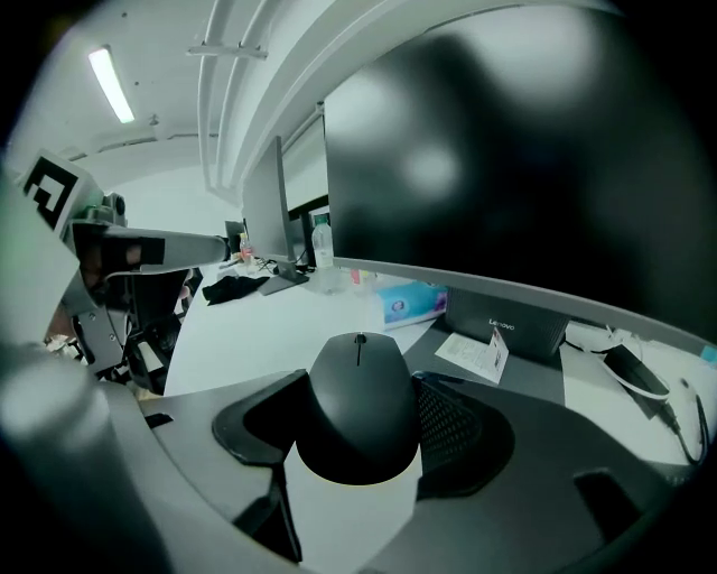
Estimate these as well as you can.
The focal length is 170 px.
<question>Taking 180 millimetres as the threshold, is point (278, 316) beyond it from the camera? Reply YES or NO.</question>
<answer>YES</answer>
<question>Check whether the distance from the camera to the black computer mouse is below 100 millimetres. Reply YES or NO.</question>
<answer>YES</answer>
<question>Depth of point (472, 298) from the viewer?</question>
<answer>It's roughly 208 millimetres from the lens.</answer>
